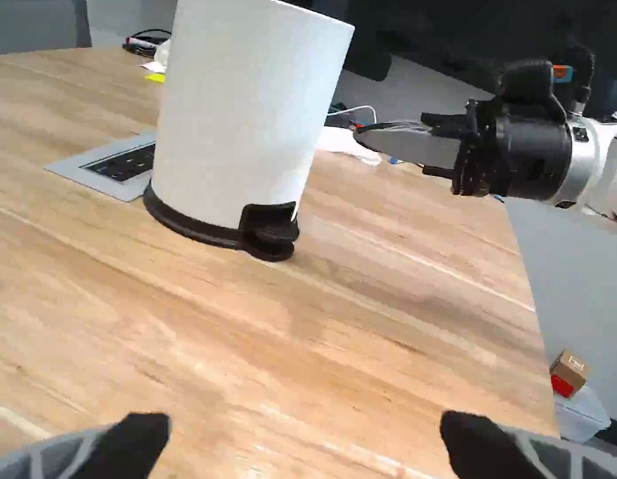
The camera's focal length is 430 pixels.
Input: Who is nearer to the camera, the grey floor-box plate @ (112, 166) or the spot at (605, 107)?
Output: I'd say the grey floor-box plate @ (112, 166).
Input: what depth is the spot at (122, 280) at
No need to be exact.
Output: The camera is 35 cm from the spot at (122, 280).
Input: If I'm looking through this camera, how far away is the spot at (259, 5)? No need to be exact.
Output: 35 cm or so.
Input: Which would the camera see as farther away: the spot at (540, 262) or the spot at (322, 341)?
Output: Farther: the spot at (540, 262)
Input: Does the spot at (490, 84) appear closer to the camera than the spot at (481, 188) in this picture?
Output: no
